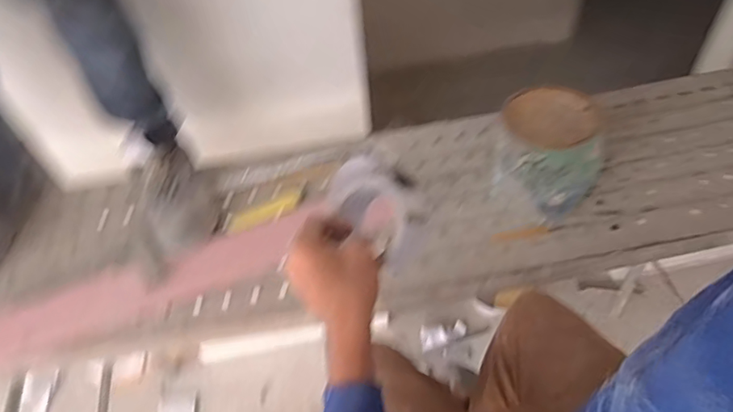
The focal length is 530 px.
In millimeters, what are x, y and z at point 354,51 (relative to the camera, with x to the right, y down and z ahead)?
(-26, -342, 1177)

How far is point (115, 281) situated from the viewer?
0.931 meters

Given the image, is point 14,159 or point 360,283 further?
point 14,159

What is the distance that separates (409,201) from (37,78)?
94.2cm

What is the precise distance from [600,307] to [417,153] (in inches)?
56.63

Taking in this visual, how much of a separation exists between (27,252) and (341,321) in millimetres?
825

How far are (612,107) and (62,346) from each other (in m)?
1.167

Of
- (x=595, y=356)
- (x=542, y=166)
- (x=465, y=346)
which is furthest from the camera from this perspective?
(x=465, y=346)

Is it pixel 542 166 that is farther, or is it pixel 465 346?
pixel 465 346

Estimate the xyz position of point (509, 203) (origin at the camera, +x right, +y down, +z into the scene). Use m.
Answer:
(0.273, -0.005, 1.011)

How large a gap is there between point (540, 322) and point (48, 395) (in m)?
2.228

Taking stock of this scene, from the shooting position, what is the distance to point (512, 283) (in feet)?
3.022

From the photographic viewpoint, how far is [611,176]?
1.030 metres

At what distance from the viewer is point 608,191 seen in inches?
39.65

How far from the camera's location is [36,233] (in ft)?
3.470

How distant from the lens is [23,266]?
100.2 centimetres

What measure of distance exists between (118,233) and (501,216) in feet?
2.444

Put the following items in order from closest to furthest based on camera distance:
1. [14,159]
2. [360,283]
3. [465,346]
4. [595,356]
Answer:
[360,283] < [595,356] < [14,159] < [465,346]

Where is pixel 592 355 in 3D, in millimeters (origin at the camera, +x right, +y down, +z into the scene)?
(309, 205, 728)

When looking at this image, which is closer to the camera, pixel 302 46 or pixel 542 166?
pixel 542 166

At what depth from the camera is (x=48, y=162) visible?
4.111ft

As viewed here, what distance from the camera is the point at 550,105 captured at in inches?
35.07

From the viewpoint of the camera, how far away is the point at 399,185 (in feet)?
1.893
